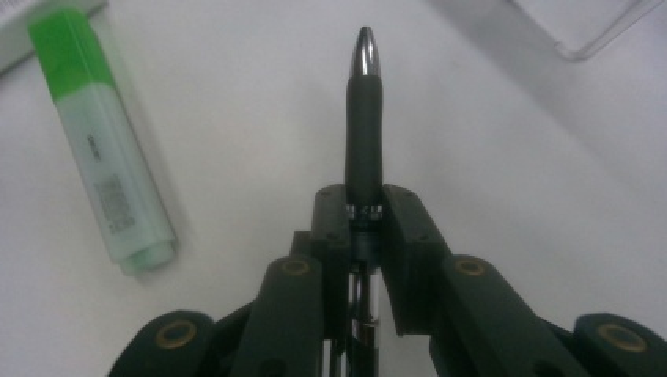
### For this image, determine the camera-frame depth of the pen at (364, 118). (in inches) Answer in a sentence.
The camera is separated from the pen at (364, 118) by 3.4 inches.

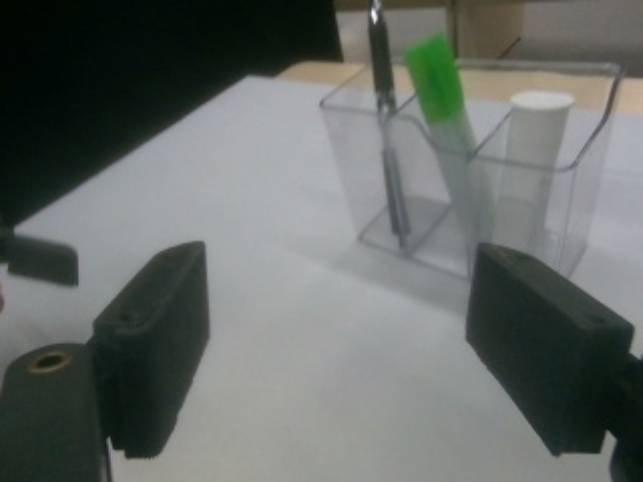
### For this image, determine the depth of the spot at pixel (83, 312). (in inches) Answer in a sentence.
The camera is separated from the spot at pixel (83, 312) by 12.4 inches.

